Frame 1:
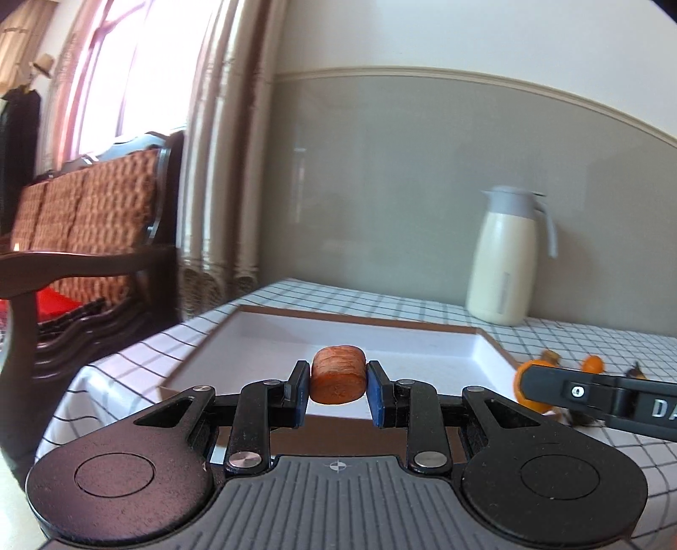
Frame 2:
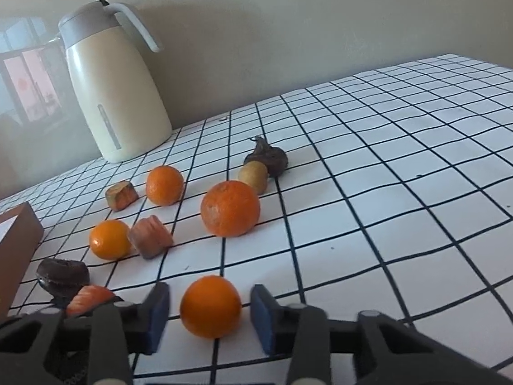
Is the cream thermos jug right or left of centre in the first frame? right
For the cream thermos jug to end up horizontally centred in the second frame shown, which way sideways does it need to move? right
